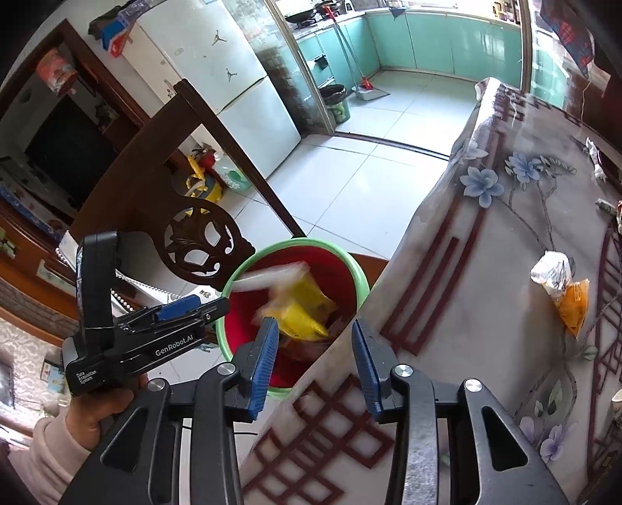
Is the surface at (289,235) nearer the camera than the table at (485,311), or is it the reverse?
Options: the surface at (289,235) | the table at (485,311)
the table at (485,311)
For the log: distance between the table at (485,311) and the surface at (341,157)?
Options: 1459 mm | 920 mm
1459 mm
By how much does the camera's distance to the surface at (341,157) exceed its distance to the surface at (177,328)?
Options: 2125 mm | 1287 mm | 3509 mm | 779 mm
1287 mm
